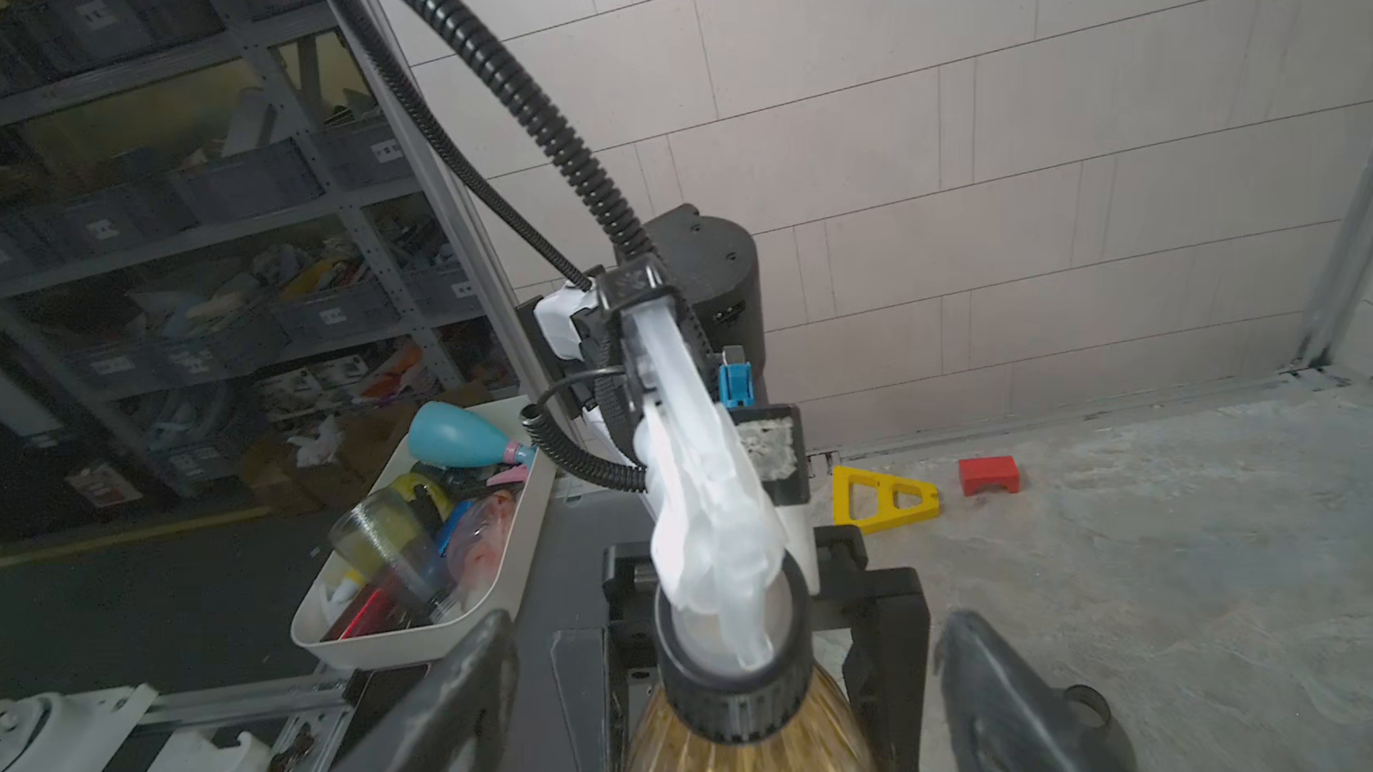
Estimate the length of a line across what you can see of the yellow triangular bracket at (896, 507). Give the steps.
Actual span ≈ 12.3 cm
Endpoints: (833, 495), (937, 515)
Span in pixels = √((937 − 833)² + (515 − 495)²) = 106 px
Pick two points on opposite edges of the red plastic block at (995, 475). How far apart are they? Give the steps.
Actual span ≈ 6.6 cm
Endpoints: (961, 478), (1019, 473)
Span in pixels = √((1019 − 961)² + (478 − 473)²) = 58 px
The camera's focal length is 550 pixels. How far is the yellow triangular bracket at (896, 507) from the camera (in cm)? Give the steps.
Distance = focal length × actual span ÷ span in pixels = 550 × 12.3 ÷ 106 = 63.8 cm
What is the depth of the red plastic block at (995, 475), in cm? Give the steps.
Distance = focal length × actual span ÷ span in pixels = 550 × 6.6 ÷ 58 = 62.6 cm
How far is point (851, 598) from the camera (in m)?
0.197
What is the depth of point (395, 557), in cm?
66.0
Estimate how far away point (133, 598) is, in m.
2.134
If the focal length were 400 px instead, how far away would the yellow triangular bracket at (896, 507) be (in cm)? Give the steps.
Distance = focal length × actual span ÷ span in pixels = 400 × 12.3 ÷ 106 = 46.4 cm
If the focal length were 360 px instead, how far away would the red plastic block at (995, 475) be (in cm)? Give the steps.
Distance = focal length × actual span ÷ span in pixels = 360 × 6.6 ÷ 58 = 41.0 cm
